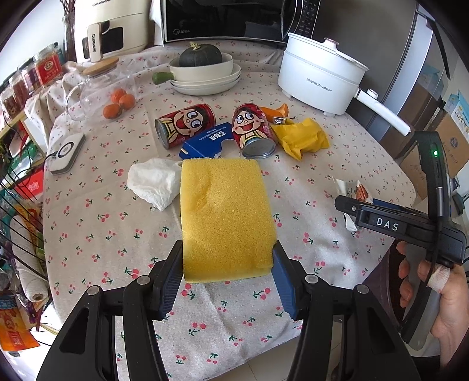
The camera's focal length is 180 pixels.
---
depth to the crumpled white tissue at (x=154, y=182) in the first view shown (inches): 7.7
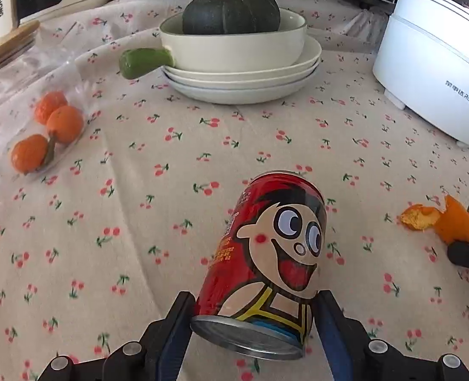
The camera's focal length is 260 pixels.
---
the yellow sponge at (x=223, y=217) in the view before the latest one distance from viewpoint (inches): 4.6
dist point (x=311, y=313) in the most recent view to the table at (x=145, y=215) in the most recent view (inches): 4.6
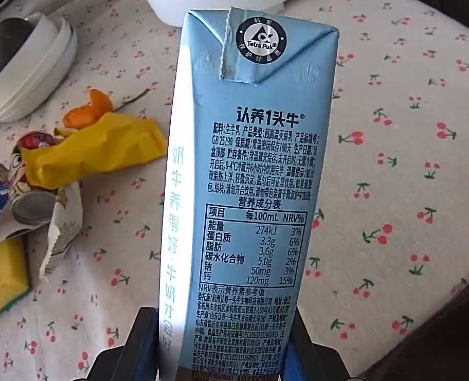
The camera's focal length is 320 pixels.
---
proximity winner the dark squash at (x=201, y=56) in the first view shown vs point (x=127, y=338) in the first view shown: point (x=127, y=338) in the first view shown
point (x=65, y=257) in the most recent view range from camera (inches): 10.1
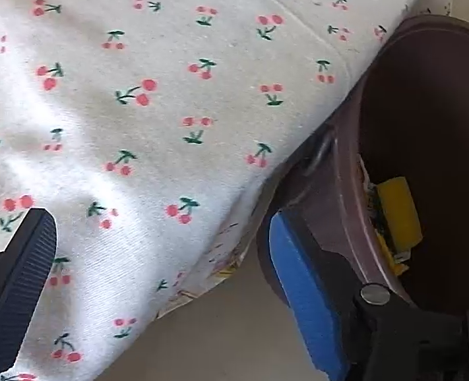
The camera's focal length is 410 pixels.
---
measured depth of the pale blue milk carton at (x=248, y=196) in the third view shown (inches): 3.4
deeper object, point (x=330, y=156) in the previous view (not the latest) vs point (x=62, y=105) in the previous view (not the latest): point (x=62, y=105) in the previous view (not the latest)
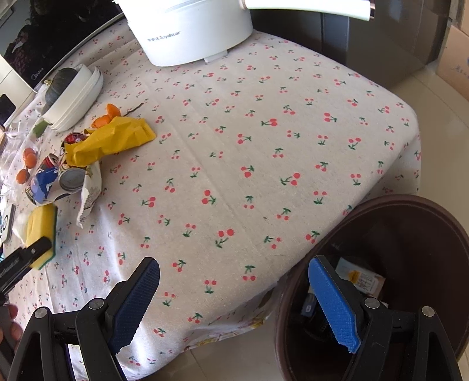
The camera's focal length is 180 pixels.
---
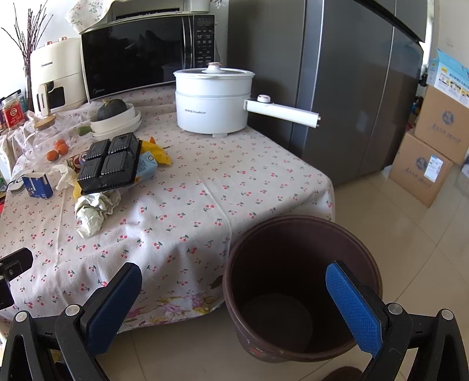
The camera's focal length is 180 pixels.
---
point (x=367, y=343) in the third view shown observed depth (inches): 6.4
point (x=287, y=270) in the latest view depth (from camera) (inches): 17.4
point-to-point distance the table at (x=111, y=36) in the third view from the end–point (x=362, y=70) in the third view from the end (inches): 5.2
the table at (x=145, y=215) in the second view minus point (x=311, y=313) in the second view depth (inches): 2.7
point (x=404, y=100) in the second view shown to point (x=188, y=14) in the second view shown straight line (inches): 10.8
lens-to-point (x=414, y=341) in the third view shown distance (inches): 6.6
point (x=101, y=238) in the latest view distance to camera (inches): 10.3
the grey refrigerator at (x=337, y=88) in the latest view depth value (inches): 21.5
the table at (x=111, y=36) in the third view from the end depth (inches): 6.6
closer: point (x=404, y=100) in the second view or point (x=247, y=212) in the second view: point (x=247, y=212) in the second view
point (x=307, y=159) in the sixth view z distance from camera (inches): 25.5
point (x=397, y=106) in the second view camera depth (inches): 11.3
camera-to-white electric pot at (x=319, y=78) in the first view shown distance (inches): 12.5
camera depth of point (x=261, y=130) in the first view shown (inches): 9.2
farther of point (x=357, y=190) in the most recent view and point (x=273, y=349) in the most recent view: point (x=357, y=190) in the most recent view
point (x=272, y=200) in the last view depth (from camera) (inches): 13.6
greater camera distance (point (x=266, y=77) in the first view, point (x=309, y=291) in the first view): point (x=266, y=77) in the first view
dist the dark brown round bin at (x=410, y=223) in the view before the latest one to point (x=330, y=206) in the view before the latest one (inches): 5.2
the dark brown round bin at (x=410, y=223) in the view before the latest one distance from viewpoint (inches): 7.0
